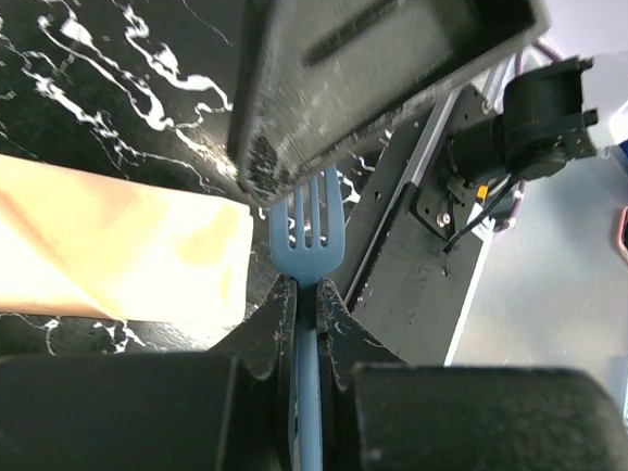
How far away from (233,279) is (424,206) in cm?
22.0

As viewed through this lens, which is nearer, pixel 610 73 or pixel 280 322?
pixel 280 322

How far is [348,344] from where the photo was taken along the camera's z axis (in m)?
0.088

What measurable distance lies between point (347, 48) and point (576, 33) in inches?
26.29

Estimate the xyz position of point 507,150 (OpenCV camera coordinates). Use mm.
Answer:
(175, -77, 379)

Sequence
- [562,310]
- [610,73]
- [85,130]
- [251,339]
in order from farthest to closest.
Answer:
[562,310], [610,73], [85,130], [251,339]

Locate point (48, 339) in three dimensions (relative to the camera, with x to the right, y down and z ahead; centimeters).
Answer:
(-16.3, 6.4, 25.8)

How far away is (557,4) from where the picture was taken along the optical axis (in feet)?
1.910

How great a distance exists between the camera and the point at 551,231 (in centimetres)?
56.2

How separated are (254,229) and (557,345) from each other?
0.428 m

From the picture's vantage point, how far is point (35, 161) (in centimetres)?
26.9

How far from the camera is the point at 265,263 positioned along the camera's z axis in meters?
0.341

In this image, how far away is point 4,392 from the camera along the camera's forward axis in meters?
0.032

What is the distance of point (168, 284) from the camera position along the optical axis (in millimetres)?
279

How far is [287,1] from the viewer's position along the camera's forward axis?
0.313ft

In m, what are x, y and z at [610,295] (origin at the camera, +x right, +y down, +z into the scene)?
(0.438, 0.089, 0.618)

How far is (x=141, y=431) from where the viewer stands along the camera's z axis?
3.4 cm

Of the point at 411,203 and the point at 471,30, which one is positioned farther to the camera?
the point at 411,203

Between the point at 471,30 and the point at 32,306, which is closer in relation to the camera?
the point at 471,30

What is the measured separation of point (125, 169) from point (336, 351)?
264mm

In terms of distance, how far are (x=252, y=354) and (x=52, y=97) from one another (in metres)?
0.281

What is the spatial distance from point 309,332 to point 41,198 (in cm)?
20.9

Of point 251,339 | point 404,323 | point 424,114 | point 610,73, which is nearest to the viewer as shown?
point 251,339
